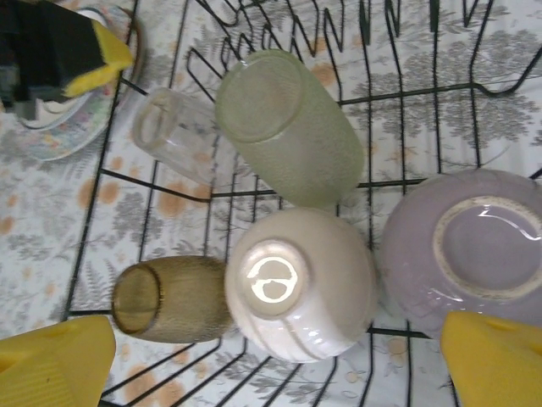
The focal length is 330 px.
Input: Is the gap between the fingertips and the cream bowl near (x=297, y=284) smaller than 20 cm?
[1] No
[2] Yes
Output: [2] Yes
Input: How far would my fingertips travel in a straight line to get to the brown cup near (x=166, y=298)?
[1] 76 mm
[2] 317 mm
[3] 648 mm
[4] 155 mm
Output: [4] 155 mm
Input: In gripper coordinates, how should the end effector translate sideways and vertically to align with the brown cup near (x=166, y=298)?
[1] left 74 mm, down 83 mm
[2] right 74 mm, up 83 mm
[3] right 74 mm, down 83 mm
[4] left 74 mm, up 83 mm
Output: [1] left 74 mm, down 83 mm
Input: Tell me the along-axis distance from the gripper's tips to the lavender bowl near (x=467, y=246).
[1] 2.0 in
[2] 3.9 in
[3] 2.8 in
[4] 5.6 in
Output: [3] 2.8 in
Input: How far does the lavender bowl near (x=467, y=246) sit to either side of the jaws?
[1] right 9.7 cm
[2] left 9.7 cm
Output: [1] right 9.7 cm
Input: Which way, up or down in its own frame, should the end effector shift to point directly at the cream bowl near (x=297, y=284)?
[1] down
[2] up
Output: [1] down
